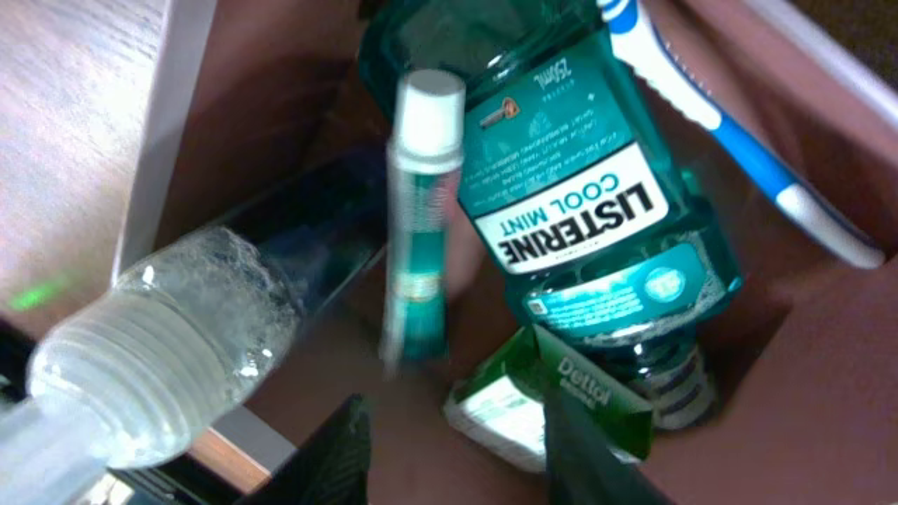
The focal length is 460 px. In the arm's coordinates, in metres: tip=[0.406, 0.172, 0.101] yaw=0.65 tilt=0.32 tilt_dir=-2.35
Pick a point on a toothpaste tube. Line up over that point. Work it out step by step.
Toothpaste tube: at (425, 142)
Spot straight below the gripper: (512, 258)
Gap right in the image ≈ -0.025 m
Gap up in the image ≈ 0.043 m
Image right, in the arm's axes = (cos(yaw), sin(yaw)) = (cos(0.65), sin(0.65)) = (0.796, 0.605)
Image up, in the arm's axes = (-sin(yaw), cos(yaw)) = (-0.605, 0.796)
Move = gap right × image right + gap up × image up = -0.025 × (0.796, 0.605) + 0.043 × (-0.605, 0.796) = (-0.046, 0.019) m
New position = tip + move = (0.406, 0.172) + (-0.046, 0.019) = (0.360, 0.191) m
Distance to move = √((-0.046)² + 0.019²) = 0.050 m
Lined up before the move (within 0.02 m)? 0.050 ≥ 0.02, so no
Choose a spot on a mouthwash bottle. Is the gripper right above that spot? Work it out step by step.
Mouthwash bottle: at (591, 215)
Spot straight below the gripper: (512, 258)
Gap right in the image ≈ 0.024 m
Gap up in the image ≈ 0.021 m
Image right, in the arm's axes = (cos(yaw), sin(yaw)) = (cos(0.65), sin(0.65)) = (0.796, 0.605)
Image up, in the arm's axes = (-sin(yaw), cos(yaw)) = (-0.605, 0.796)
Move = gap right × image right + gap up × image up = 0.024 × (0.796, 0.605) + 0.021 × (-0.605, 0.796) = (0.006, 0.031) m
New position = tip + move = (0.406, 0.172) + (0.006, 0.031) = (0.412, 0.203) m
Distance to move = √(0.006² + 0.031²) = 0.032 m
Lined up (within 0.02 m)? 0.032 ≥ 0.02, so no
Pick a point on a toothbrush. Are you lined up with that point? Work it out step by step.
Toothbrush: at (637, 46)
Spot straight below the gripper: (512, 258)
Gap right in the image ≈ 0.028 m
Gap up in the image ≈ 0.068 m
Image right, in the arm's axes = (cos(yaw), sin(yaw)) = (cos(0.65), sin(0.65)) = (0.796, 0.605)
Image up, in the arm's axes = (-sin(yaw), cos(yaw)) = (-0.605, 0.796)
Move = gap right × image right + gap up × image up = 0.028 × (0.796, 0.605) + 0.068 × (-0.605, 0.796) = (-0.019, 0.071) m
New position = tip + move = (0.406, 0.172) + (-0.019, 0.071) = (0.387, 0.243) m
Distance to move = √((-0.019)² + 0.071²) = 0.073 m
Lined up (within 0.02 m)? 0.073 ≥ 0.02, so no
